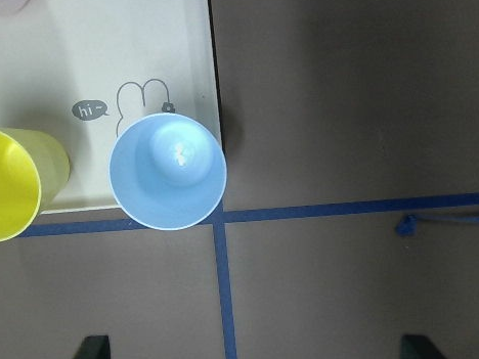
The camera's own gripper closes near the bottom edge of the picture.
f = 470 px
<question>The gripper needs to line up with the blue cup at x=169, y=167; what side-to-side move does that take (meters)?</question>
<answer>left by 0.057 meters</answer>
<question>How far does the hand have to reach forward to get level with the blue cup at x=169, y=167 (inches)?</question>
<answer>9.1 inches</answer>
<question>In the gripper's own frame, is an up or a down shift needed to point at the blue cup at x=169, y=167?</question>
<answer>up</answer>
